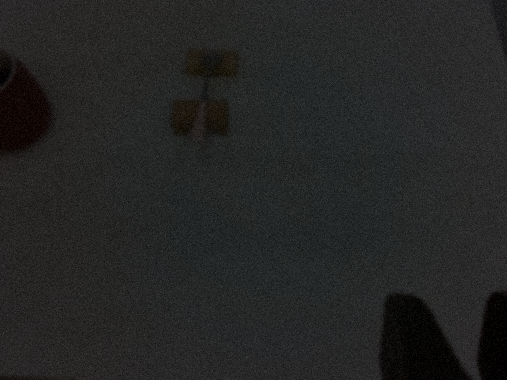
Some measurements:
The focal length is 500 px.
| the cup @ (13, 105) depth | 20.4 in |
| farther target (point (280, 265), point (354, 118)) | point (354, 118) |
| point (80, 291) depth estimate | 19.0 in |
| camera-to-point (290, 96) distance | 23.9 in |
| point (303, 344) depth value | 18.2 in |
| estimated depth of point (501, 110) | 23.7 in |
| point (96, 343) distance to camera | 18.1 in |
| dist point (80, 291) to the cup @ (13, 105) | 8.0 in |
